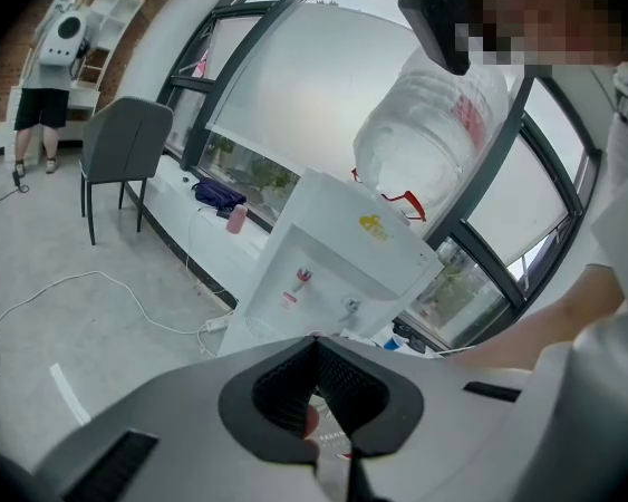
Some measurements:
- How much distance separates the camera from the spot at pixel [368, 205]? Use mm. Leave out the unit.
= 247
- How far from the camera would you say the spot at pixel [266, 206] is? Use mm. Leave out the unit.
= 1099
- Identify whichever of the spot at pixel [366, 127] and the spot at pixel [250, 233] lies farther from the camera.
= spot at pixel [250, 233]
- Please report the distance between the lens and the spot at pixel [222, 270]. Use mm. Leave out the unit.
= 837
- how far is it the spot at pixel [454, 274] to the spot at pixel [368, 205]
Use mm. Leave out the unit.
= 1072
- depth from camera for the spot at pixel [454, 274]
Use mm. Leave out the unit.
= 890
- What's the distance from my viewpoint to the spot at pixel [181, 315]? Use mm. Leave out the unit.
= 690
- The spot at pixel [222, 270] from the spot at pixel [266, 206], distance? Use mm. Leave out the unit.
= 505
